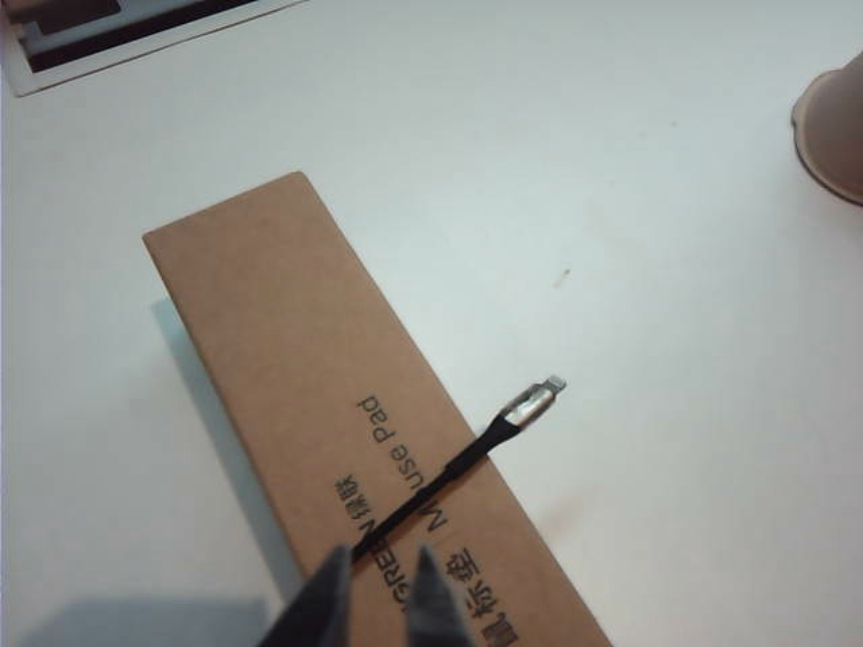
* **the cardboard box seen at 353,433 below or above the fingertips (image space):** Above
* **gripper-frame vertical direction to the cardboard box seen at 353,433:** Down
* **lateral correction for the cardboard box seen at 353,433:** Left
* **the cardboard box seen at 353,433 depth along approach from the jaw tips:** 8.9 cm
